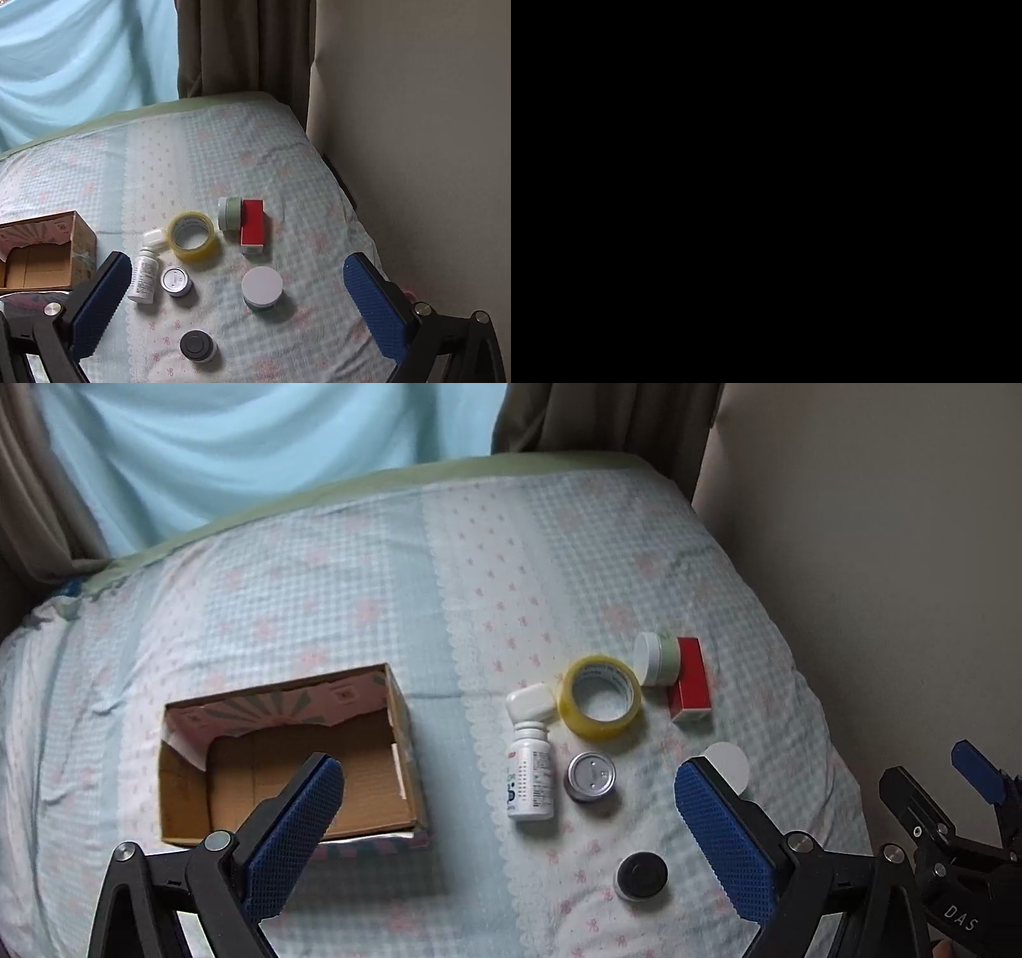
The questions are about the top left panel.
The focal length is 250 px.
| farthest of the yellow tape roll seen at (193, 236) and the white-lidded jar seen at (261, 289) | yellow tape roll |
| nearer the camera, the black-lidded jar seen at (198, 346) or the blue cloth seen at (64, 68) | black-lidded jar |
